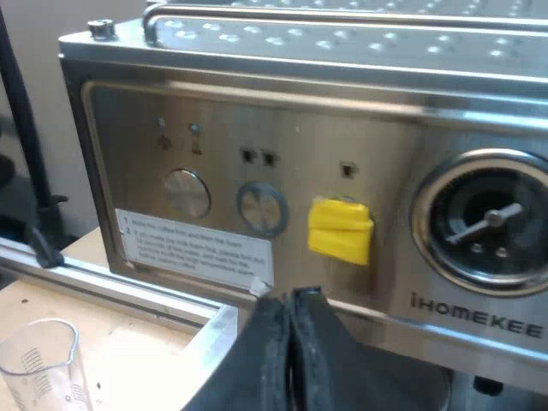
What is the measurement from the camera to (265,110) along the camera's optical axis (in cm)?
16.5

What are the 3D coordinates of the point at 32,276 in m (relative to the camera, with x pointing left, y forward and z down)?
(0.287, 0.609, 0.071)

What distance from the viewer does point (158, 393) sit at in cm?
39.9

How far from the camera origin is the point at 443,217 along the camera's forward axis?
0.160 m

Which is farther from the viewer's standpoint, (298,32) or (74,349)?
(74,349)

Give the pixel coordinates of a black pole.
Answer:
[23, 145]

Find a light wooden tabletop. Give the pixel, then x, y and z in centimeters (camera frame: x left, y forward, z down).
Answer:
(128,342), at (15.2, 52.3, 12.8)

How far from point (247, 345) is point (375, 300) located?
9.8cm

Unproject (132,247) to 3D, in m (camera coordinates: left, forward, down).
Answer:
(0.063, 0.221, 0.014)

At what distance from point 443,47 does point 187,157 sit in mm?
91

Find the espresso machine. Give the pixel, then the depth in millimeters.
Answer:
(257,111), 166 millimeters

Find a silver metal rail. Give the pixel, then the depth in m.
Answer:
(94, 287), 0.565 m

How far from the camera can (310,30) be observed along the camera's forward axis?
7.03 inches

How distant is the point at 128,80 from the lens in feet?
0.594

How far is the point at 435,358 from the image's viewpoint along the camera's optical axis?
18.3 cm

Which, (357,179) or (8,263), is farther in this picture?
(8,263)

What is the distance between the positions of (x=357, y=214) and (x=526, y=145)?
5.2 centimetres

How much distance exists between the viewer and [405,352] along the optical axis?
0.187 metres

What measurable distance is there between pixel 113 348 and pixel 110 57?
15.68 inches

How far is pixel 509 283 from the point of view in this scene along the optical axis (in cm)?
16.0

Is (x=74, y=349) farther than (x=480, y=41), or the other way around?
(x=74, y=349)
